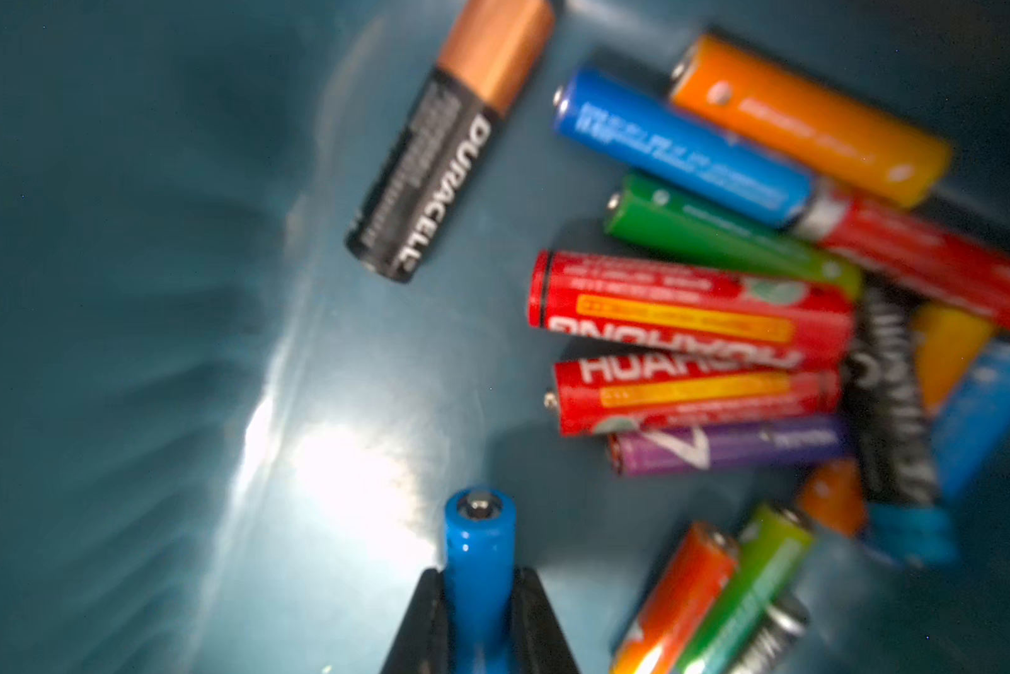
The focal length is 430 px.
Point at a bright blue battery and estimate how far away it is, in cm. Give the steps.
Location: (480, 529)
Edge pixels: (450, 609), (508, 609)
Size in pixels = 508 - 450 = 58 px
Actual size ≈ 1.1 cm
Distance from the camera = focal length * actual size / size in pixels = 430 * 1.1 / 58 = 8.2 cm
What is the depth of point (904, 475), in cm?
7.2
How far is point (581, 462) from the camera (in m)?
0.092
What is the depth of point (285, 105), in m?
0.072
